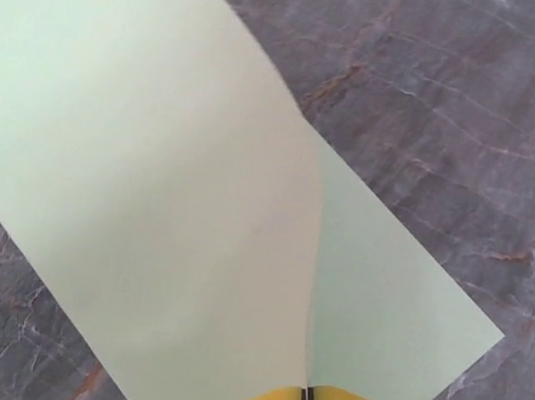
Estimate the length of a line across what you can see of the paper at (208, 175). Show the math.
Actual size ≈ 9.8 cm
Edges: (58, 300), (295, 105)
Size in pixels = sqrt((295 - 58)^2 + (300 - 105)^2) = 307 px
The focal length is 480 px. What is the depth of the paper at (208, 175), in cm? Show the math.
Depth = focal length * actual size / size in pixels = 480 * 9.8 / 307 = 15.3 cm
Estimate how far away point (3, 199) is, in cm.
15.9
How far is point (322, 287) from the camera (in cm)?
14.2
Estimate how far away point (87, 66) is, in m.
0.17
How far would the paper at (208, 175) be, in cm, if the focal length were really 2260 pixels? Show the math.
Depth = focal length * actual size / size in pixels = 2260 * 9.8 / 307 = 72.1 cm
